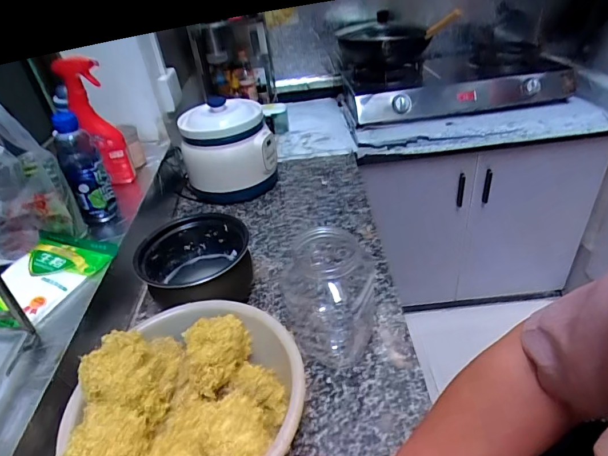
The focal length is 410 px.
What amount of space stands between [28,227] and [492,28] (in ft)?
5.04

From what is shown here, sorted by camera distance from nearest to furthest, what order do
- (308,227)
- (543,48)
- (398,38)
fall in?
(308,227), (398,38), (543,48)

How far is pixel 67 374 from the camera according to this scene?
1.811 feet

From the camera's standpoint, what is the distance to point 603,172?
125.2 cm

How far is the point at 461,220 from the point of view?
134.1cm

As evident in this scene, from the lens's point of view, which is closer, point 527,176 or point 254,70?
point 527,176

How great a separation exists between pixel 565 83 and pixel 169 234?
1255 mm

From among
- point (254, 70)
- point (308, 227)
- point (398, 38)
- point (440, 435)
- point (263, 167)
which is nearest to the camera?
point (440, 435)

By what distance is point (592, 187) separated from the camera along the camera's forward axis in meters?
1.29

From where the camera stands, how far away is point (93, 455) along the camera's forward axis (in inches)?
17.02

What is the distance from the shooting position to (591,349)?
269mm

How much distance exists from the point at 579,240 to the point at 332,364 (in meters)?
1.22

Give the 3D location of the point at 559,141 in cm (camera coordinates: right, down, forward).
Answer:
(74.1, -25.2, 118.2)

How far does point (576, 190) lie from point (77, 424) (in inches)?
56.71

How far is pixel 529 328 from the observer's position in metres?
0.32

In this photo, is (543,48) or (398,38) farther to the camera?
(543,48)

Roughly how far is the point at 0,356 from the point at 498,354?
592 mm

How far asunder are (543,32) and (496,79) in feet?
0.88

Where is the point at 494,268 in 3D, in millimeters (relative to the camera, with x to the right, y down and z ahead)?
(689, 148, 1470)

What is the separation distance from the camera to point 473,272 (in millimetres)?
1468

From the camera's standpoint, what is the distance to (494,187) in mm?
1258

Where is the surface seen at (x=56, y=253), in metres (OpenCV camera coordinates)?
(-0.416, 0.043, 0.679)

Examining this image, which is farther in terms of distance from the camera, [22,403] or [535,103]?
[535,103]
